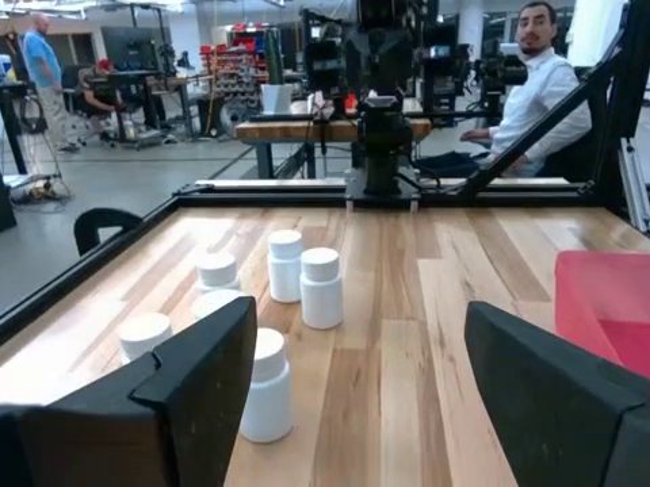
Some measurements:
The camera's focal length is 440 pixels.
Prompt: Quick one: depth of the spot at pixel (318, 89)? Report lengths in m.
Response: 0.581

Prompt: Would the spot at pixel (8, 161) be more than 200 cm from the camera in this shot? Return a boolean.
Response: True

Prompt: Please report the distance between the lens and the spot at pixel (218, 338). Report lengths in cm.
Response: 8.0

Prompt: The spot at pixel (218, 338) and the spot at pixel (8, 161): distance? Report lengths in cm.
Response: 511.1

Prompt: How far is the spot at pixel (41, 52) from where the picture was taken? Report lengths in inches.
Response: 154.1

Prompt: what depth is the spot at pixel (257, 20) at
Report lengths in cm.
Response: 441.2

